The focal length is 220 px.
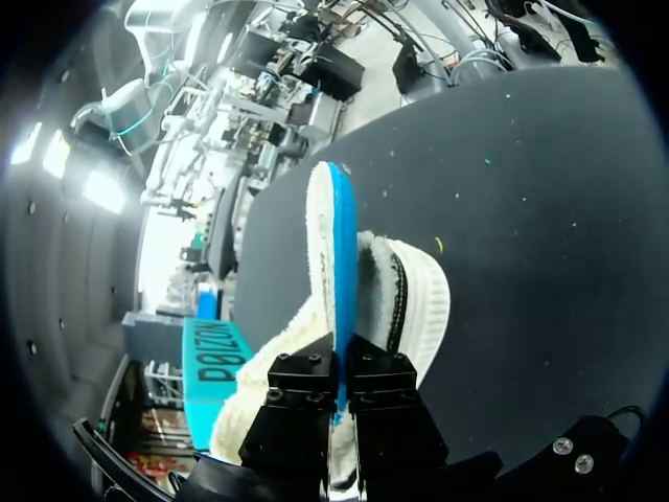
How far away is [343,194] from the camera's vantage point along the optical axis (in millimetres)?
93

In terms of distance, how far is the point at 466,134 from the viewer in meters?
0.13

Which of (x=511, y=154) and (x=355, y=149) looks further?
(x=355, y=149)

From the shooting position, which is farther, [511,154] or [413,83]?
[413,83]

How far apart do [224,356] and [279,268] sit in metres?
0.22

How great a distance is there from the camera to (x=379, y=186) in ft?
0.66

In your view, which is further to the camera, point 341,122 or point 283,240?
point 341,122

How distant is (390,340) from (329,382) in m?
0.05

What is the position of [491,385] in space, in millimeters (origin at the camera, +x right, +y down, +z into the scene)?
(92, 78, 94)

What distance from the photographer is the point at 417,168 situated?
0.17 meters

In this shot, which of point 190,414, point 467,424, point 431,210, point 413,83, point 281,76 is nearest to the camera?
point 467,424

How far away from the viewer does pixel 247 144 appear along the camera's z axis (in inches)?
124.87

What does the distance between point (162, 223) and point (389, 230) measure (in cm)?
528.0

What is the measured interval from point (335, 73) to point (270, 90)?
2.289 feet

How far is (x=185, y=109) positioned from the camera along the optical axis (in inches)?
121.98

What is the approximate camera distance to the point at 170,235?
3807 millimetres

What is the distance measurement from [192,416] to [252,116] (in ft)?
7.40

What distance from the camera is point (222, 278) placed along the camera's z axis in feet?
3.63

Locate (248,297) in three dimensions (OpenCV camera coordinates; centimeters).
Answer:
(-22.2, 9.7, 49.1)

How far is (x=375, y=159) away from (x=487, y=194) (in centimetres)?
12.7

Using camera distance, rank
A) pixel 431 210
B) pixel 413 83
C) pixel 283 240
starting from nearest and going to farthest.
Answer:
pixel 431 210 → pixel 283 240 → pixel 413 83

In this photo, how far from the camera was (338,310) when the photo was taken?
0.303 feet

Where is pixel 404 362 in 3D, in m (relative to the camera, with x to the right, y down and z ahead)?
(0.026, 0.043, 0.080)
